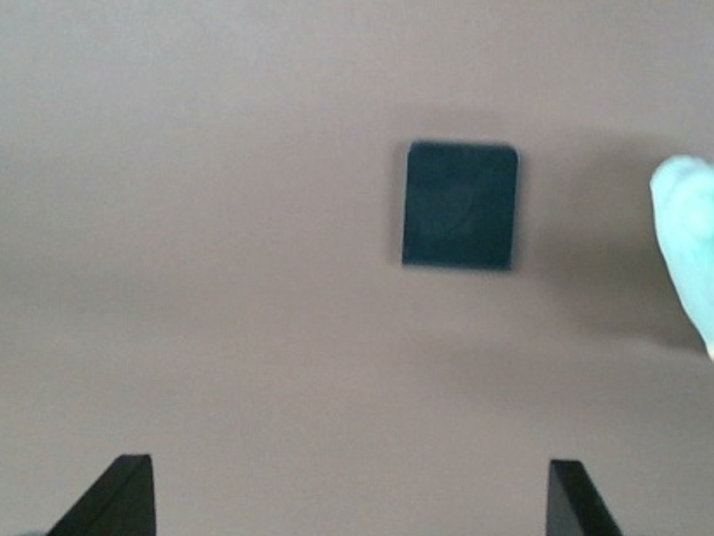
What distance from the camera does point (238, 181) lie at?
1.495ft

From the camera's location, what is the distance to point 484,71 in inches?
16.52

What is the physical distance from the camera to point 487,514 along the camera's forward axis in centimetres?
48.9

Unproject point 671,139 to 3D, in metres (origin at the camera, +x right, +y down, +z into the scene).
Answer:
(0.203, -0.082, 0.414)

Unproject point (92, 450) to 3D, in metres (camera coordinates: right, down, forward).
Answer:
(-0.195, 0.134, 0.516)

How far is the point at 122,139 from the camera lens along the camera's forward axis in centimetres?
46.0

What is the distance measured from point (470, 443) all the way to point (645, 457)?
0.404 ft

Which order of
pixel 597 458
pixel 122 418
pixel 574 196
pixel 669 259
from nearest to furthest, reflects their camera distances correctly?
pixel 669 259
pixel 574 196
pixel 597 458
pixel 122 418

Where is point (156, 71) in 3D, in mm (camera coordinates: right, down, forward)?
(-132, -130, 446)

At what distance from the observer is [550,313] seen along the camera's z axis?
1.479 ft

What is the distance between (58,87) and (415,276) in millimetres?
272

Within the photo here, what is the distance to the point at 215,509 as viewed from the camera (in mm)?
514

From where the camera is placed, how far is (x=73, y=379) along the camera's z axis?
50.5 cm

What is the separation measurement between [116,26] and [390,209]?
8.52 inches

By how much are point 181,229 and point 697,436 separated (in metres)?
0.39

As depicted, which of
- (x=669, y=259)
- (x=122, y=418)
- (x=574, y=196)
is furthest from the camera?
(x=122, y=418)

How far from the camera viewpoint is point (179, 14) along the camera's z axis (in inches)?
17.14

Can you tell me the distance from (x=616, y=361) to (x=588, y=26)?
22.3 centimetres

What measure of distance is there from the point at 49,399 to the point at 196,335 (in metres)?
0.12

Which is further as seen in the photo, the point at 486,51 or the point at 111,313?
the point at 111,313

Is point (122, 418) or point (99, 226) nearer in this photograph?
point (99, 226)

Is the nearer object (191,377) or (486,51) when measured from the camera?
(486,51)

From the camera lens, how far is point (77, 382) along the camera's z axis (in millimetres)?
505
